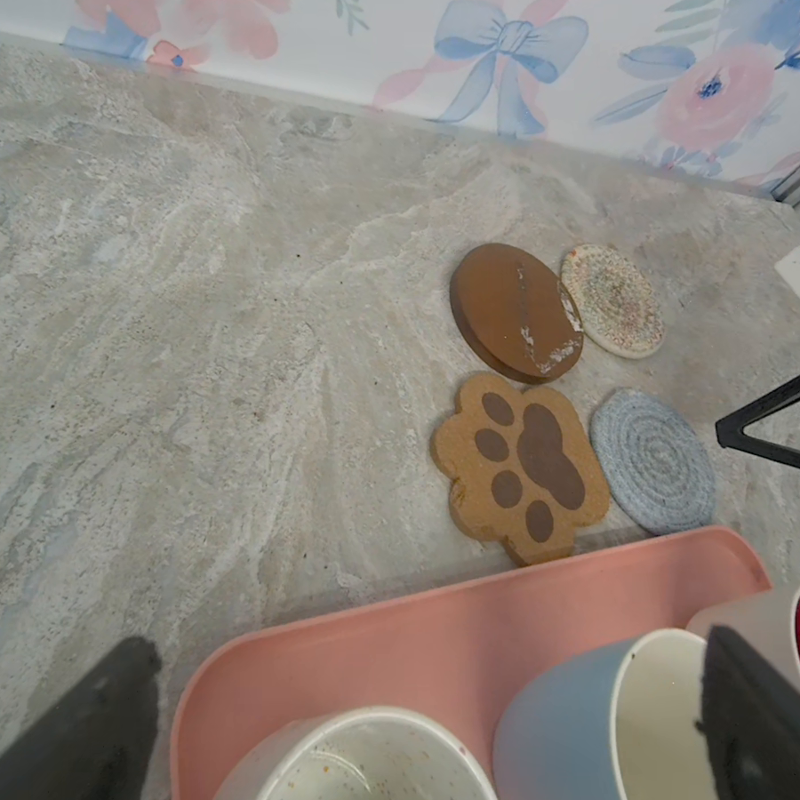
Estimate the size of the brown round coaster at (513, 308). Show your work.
Real span: about 10.5 cm
Edges: (474, 249), (555, 378)
Apparent span = sqrt((555 - 474)^2 + (378 - 249)^2) = 152 px
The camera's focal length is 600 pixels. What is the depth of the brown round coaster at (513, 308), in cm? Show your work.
Distance from the camera = focal length * real span / apparent span = 600 * 10.5 / 152 = 41.4 cm
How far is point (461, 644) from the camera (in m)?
0.30
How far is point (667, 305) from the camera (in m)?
0.53
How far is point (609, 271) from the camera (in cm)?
50.0
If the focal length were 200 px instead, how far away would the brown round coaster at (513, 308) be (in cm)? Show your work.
Distance from the camera = focal length * real span / apparent span = 200 * 10.5 / 152 = 13.8 cm
